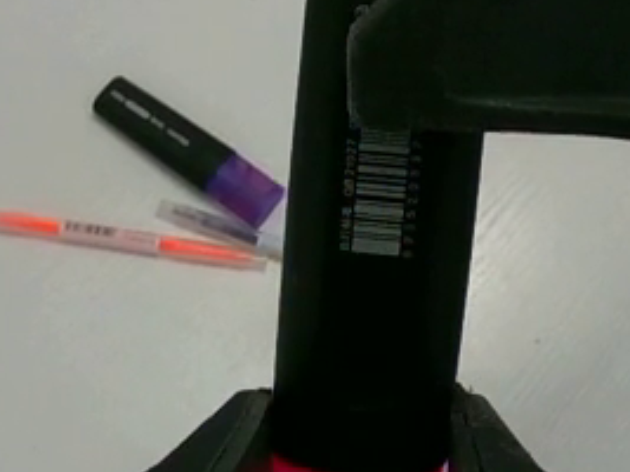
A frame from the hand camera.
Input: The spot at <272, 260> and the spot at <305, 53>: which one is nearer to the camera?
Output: spot at <305, 53>
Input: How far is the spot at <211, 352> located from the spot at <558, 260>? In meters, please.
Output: 0.189
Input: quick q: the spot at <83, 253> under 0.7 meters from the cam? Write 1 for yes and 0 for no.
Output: 1
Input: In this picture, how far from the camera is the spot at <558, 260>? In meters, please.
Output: 0.487
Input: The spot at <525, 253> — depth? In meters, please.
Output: 0.487
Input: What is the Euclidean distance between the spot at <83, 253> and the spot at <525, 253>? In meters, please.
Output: 0.226
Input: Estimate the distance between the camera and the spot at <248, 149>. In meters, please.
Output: 0.492
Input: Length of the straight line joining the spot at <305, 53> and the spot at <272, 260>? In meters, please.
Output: 0.352
